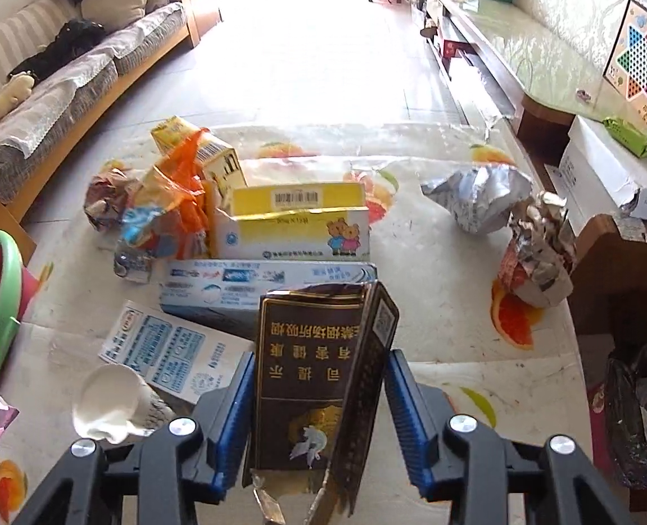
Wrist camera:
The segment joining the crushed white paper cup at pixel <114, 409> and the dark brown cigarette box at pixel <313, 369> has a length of 0.120 m.
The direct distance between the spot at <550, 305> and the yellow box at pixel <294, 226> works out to 0.206 m.
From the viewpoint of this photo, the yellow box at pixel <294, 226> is 0.259 m away.
